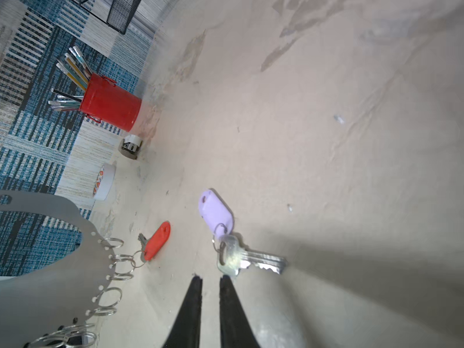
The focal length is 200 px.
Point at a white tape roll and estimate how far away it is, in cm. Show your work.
Pixel: (104, 179)
Edge pixels: (99, 199), (109, 164)
Size in pixels = sqrt((109 - 99)^2 + (199 - 164)^2) = 36 px
True size ≈ 8.7 cm
Distance from the camera = focal length * true size / size in pixels = 200 * 8.7 / 36 = 48.3 cm
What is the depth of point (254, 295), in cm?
11.6
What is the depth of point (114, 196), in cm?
43.6
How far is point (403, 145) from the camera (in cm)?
8.5
